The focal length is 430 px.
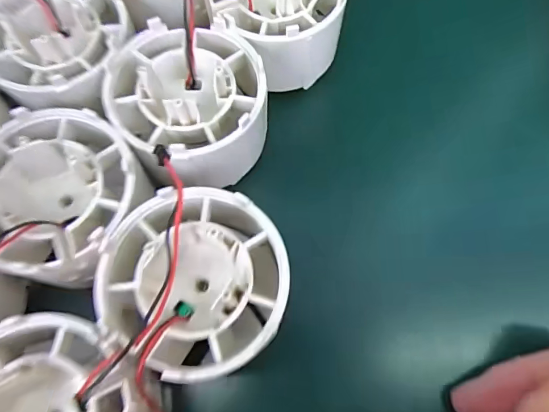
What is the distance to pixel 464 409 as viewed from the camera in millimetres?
130

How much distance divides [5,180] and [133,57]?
5.6cm

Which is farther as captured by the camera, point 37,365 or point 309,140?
point 309,140

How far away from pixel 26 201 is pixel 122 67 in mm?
52

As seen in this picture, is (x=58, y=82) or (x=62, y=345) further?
(x=58, y=82)

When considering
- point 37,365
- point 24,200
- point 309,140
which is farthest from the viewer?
point 309,140

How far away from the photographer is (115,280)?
119 millimetres

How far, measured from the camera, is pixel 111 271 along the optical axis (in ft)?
0.388

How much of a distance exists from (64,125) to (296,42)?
0.080 metres

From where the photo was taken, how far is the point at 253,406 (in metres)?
0.185

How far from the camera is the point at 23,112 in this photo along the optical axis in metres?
0.132

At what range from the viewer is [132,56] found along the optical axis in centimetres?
14.4

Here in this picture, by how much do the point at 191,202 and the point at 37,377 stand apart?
0.060 m

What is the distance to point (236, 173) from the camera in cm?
16.5

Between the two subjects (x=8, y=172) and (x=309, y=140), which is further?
(x=309, y=140)

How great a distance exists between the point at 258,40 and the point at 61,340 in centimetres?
10.9

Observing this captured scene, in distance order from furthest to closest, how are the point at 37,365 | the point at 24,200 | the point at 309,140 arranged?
the point at 309,140 → the point at 24,200 → the point at 37,365

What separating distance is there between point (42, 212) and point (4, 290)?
2.7 cm

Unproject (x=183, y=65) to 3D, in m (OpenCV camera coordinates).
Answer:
(-0.031, -0.048, 0.148)

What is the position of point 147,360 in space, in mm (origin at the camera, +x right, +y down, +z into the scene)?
(-32, 39, 110)

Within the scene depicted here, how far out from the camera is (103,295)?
115 mm

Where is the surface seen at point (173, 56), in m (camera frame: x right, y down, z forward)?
(-0.034, -0.050, 0.144)

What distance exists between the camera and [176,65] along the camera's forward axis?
146 millimetres
